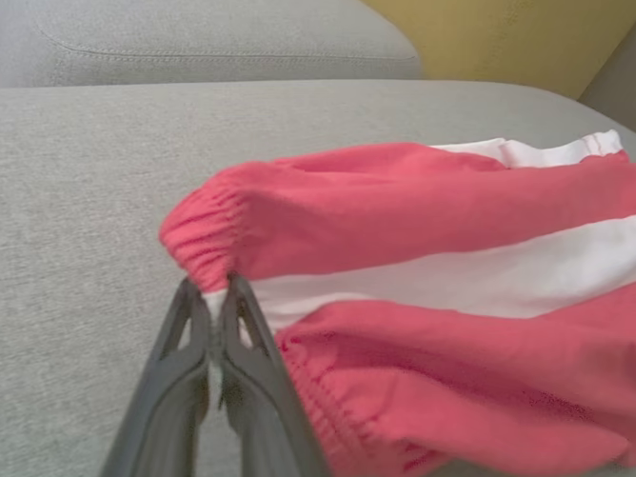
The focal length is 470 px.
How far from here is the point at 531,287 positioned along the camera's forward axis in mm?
199

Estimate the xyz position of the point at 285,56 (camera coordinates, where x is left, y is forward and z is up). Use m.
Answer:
(0.040, 0.567, 0.218)

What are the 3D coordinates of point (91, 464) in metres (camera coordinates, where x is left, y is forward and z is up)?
(0.069, 0.131, -0.070)

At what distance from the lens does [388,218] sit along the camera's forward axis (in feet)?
0.482

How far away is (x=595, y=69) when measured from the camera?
872 mm

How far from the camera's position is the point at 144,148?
25.8 centimetres

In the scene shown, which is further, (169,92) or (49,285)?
(169,92)

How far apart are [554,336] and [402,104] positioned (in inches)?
11.99

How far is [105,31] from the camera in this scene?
45.3 cm

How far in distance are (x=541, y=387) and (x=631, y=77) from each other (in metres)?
0.888

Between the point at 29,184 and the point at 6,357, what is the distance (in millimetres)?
99

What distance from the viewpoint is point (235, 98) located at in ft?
1.142

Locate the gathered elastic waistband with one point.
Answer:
[213, 223]

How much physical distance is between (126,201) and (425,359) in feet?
0.508

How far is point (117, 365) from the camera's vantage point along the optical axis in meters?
0.155

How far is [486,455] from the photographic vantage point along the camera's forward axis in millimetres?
135

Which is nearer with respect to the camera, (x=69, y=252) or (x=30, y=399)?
(x=30, y=399)

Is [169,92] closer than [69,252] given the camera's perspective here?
No
